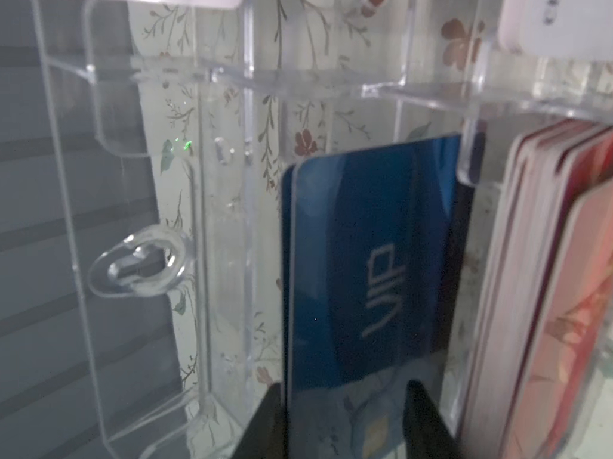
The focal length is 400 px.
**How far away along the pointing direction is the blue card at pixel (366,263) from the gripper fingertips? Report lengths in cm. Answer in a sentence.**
Counting only the direction the gripper points, the blue card at pixel (366,263) is ahead of the jaw tips by 0.8cm.

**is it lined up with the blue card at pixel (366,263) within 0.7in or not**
no

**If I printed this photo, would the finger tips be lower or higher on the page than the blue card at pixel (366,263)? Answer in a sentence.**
In the photo, the finger tips appear lower than the blue card at pixel (366,263).

